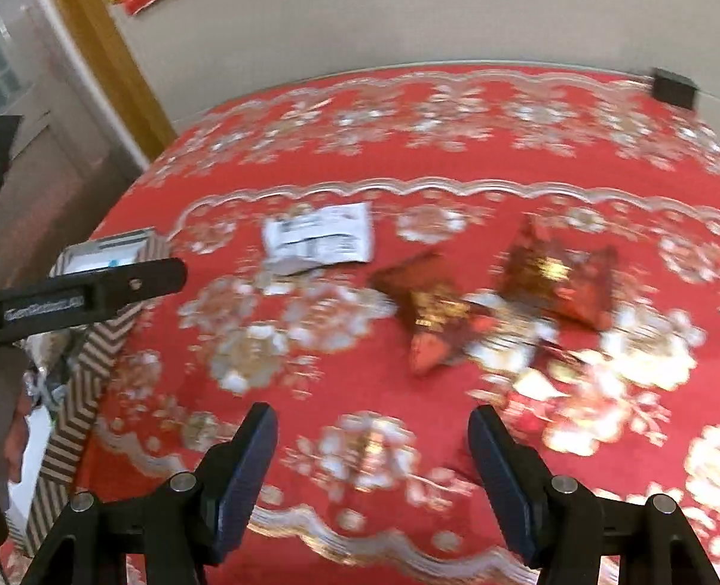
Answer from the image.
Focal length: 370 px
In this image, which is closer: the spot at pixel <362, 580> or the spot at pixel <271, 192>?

the spot at pixel <362, 580>

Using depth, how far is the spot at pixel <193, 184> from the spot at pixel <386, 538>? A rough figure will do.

447 mm

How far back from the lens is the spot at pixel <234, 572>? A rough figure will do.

152 mm

